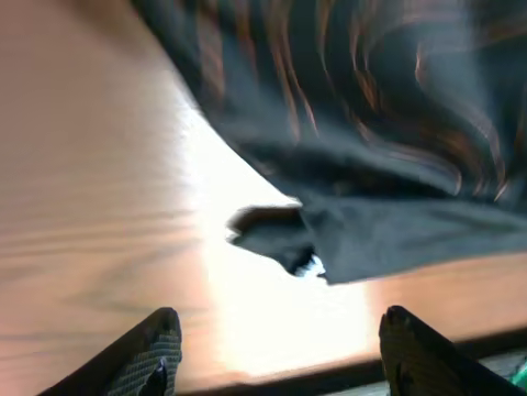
To aim at the black jersey at (400, 132), must I shift up or down in what my camera sees?
a: up
b: down
=> a
How far to the left or right of where the gripper is pointing is the black jersey at (400, 132)?
a: left by 5.3 centimetres
b: right by 5.3 centimetres
=> b
How far ahead along the tool axis is the black jersey at (400, 132) from the TCP?
a: 8.4 centimetres
b: 14.5 centimetres
=> a
